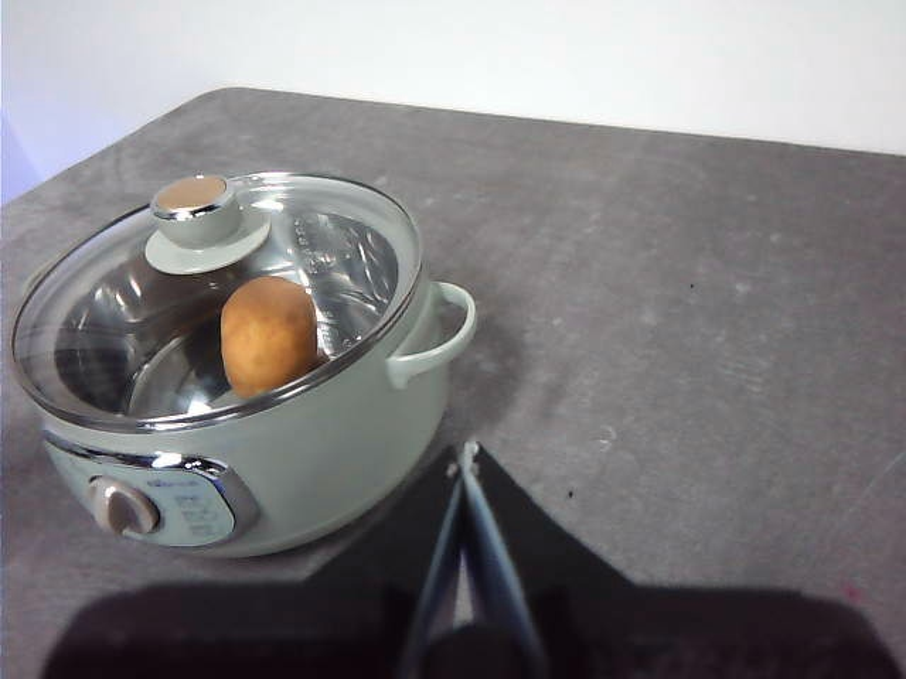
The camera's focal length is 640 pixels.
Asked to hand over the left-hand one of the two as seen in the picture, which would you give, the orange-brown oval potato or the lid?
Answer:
the lid
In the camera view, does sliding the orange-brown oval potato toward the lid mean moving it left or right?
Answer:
left
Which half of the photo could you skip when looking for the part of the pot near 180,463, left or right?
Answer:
right
